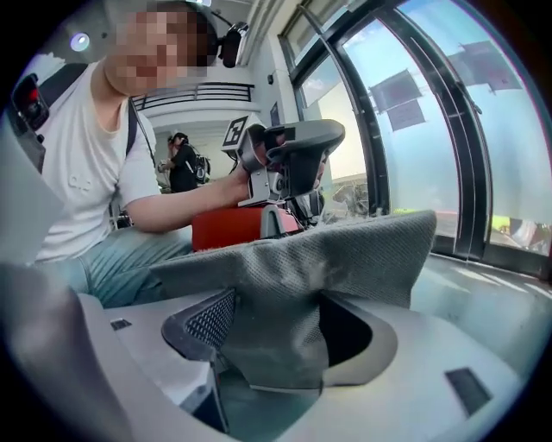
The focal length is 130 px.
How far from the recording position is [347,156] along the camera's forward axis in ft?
4.13

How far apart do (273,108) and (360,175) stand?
1806mm

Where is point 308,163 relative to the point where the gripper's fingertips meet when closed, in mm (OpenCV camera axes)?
(53, -140, 69)

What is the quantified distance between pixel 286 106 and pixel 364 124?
1250mm

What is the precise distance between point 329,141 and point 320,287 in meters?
0.16

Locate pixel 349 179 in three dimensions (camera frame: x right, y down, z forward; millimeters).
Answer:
(831, -506, 1323)

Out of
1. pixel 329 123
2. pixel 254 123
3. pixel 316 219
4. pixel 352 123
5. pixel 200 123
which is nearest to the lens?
pixel 329 123

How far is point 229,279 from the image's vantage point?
0.11 m

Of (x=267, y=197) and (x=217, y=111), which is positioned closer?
(x=267, y=197)

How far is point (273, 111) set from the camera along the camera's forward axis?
179.9 cm

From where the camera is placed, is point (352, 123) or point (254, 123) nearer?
point (254, 123)

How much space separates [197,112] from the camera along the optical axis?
1863 mm

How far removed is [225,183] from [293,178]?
0.384 ft

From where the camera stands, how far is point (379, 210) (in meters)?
1.04

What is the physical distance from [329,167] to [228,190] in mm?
1649

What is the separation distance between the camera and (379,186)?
3.281ft

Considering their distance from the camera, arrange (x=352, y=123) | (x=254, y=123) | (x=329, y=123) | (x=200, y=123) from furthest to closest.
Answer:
(x=200, y=123)
(x=352, y=123)
(x=254, y=123)
(x=329, y=123)

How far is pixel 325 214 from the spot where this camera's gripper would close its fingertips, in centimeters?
118.0

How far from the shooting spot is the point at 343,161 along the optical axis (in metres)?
1.32

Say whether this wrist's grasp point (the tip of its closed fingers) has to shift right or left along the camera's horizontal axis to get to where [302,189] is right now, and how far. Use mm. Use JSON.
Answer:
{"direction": "right", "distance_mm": 49}

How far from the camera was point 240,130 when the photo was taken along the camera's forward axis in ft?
0.55

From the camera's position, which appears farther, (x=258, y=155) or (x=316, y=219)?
(x=316, y=219)

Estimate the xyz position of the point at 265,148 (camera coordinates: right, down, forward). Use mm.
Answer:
(-16, -111, 175)

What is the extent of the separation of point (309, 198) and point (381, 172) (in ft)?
3.31

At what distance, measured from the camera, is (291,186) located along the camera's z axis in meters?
0.20

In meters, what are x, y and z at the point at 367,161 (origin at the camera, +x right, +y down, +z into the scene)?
(0.868, -0.596, 1.019)
